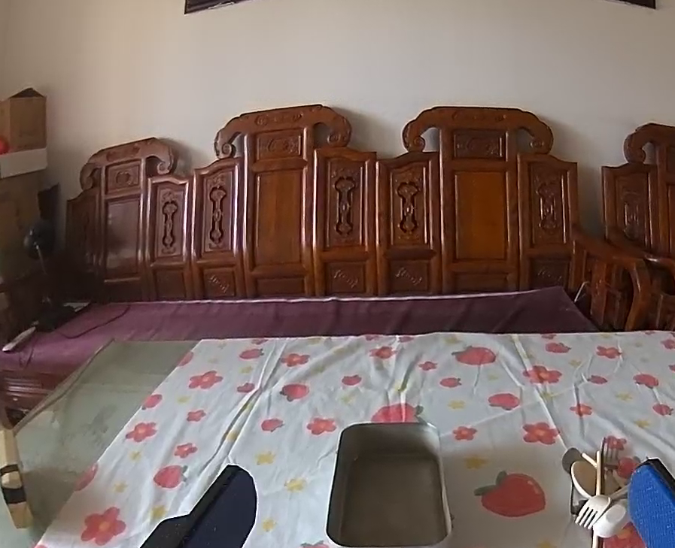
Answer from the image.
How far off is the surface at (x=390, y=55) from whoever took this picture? Approximately 1.52 m.
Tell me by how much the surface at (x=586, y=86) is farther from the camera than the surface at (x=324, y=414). The surface at (x=586, y=86) is farther by 0.72 m.
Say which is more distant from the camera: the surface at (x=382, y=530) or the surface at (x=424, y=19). The surface at (x=424, y=19) is the more distant one.
